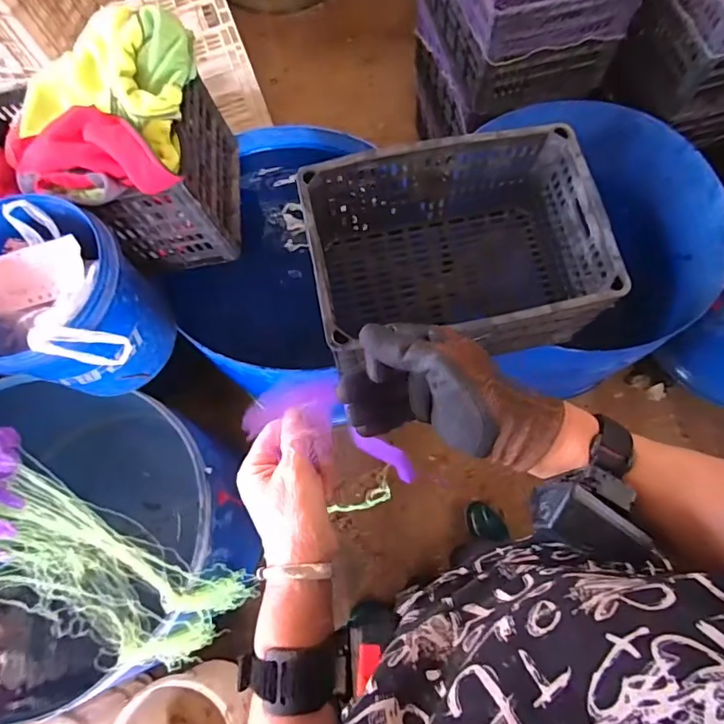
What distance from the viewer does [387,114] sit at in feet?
6.052

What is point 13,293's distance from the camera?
77.8cm

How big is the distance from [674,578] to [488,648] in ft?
0.288

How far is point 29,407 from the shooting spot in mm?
1061

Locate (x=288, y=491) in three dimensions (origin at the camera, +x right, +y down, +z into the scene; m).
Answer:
(-0.048, 0.086, 0.332)

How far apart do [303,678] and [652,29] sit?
4.352ft

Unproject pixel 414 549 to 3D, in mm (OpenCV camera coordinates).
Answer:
(139, 479, 1265)

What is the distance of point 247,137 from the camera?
1094 millimetres

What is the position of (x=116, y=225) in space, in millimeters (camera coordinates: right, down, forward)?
(-412, -230, 851)

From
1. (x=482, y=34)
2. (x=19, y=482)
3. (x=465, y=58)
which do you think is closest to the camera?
(x=19, y=482)

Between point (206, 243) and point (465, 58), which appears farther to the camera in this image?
point (465, 58)

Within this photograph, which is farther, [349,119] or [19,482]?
[349,119]

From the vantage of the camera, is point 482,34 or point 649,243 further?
point 649,243

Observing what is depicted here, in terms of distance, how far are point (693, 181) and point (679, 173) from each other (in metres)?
0.038

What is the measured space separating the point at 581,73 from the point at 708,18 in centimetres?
22.2

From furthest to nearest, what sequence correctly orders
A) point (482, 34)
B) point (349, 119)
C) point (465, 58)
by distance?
point (349, 119) > point (465, 58) > point (482, 34)

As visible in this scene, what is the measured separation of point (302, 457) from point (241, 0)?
7.175 ft

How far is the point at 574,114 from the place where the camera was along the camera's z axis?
1.048 m

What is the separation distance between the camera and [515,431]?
0.307m

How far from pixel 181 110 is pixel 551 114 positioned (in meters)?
0.756

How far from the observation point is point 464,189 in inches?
33.60

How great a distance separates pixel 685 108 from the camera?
1.000 m

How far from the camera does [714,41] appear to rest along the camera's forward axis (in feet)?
2.907
